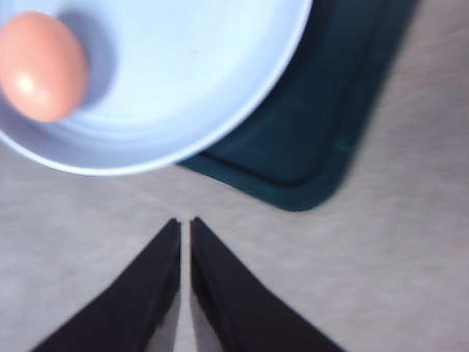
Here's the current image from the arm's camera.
the tray depth estimate ... 21.9 centimetres
the egg width across ... 4.7 centimetres
estimated depth of the egg ... 22.8 centimetres
